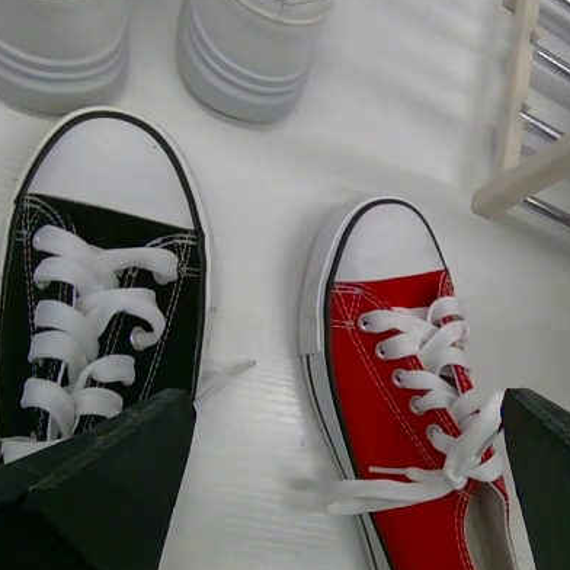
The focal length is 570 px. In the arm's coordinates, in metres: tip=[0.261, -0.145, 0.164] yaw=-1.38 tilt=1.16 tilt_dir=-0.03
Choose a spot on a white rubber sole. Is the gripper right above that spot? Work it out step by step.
White rubber sole: at (31, 82)
Where the gripper would land: (220, 430)
Offset right in the image: about -0.097 m
Offset up in the image: about 0.148 m
Image right, in the arm's axes = (cos(yaw), sin(yaw)) = (cos(-1.38), sin(-1.38)) = (0.190, -0.982)
Image up, in the arm's axes = (-sin(yaw), cos(yaw)) = (0.982, 0.190)
Move = offset right * image right + offset up * image up = -0.097 * (0.190, -0.982) + 0.148 * (0.982, 0.190) = (0.127, 0.123) m
Target = tip + move = (0.261, -0.145) + (0.127, 0.123) = (0.388, -0.022) m
Length of the move = sqrt(0.127^2 + 0.123^2) = 0.177 m
Lined up (within 0.02 m)? 0.177 >= 0.02, so no
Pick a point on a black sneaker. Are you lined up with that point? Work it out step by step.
Black sneaker: at (105, 263)
Where the gripper would land: (220, 430)
Offset right in the image: about -0.059 m
Offset up in the image: about 0.061 m
Image right, in the arm's axes = (cos(yaw), sin(yaw)) = (cos(-1.38), sin(-1.38)) = (0.190, -0.982)
Image up, in the arm's axes = (-sin(yaw), cos(yaw)) = (0.982, 0.190)
Move = offset right * image right + offset up * image up = -0.059 * (0.190, -0.982) + 0.061 * (0.982, 0.190) = (0.049, 0.070) m
Target = tip + move = (0.261, -0.145) + (0.049, 0.070) = (0.310, -0.075) m
Length of the move = sqrt(0.049^2 + 0.070^2) = 0.085 m
Lined up (within 0.02 m)? 0.085 >= 0.02, so no
